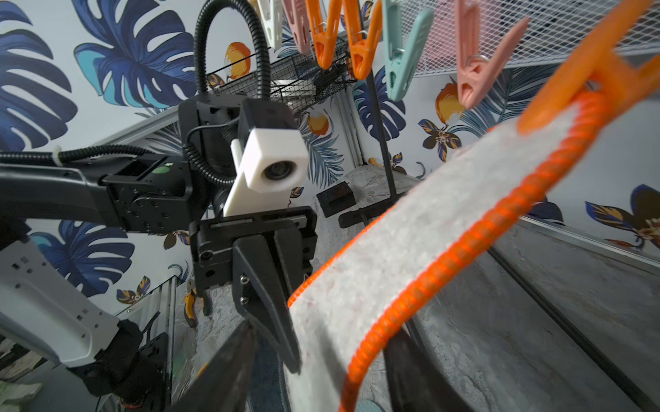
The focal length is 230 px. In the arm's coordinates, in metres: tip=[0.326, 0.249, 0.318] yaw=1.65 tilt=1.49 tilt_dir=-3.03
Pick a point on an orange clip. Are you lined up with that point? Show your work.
Orange clip: at (590, 59)
Where the gripper would land, going straight down: (322, 334)
Error right in the picture ~ 0.097 m
Error up in the picture ~ 0.017 m
Picture right, in the arm's axes = (cos(yaw), sin(yaw)) = (cos(1.65), sin(1.65)) = (-0.079, 0.997)
Picture up, in the arm's axes = (-sin(yaw), cos(yaw)) = (-0.997, -0.079)
Move = error right * picture right + error up * picture up = 0.097 * (-0.079, 0.997) + 0.017 * (-0.997, -0.079) = (-0.025, 0.095) m
Goal = tip + move = (0.326, 0.249) + (-0.025, 0.095) = (0.301, 0.344) m
Distance to move = sqrt((-0.025)**2 + 0.095**2) = 0.098 m
Lined up (within 0.02 m)? 0.098 >= 0.02, so no
